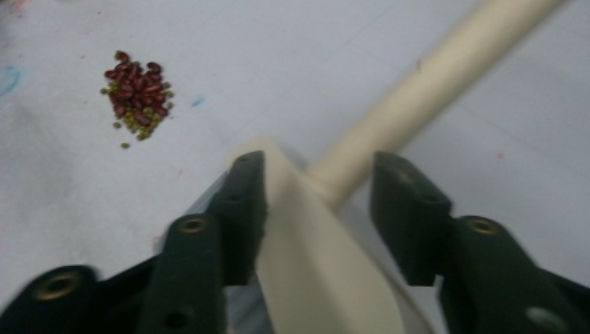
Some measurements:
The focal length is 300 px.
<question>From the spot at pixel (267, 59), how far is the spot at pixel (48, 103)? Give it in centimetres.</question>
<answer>19.1 centimetres</answer>
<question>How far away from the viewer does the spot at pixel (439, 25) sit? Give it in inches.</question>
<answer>9.1 inches</answer>
